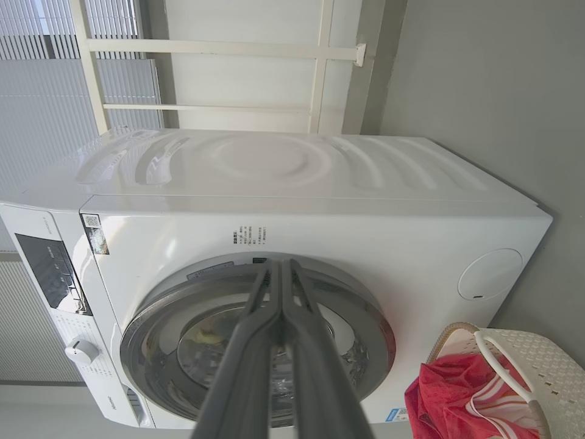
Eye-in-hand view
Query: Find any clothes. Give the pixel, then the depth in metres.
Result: (450, 396), 0.456 m
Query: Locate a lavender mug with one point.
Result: Not visible.
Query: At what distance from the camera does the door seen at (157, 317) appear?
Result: 0.408 m.
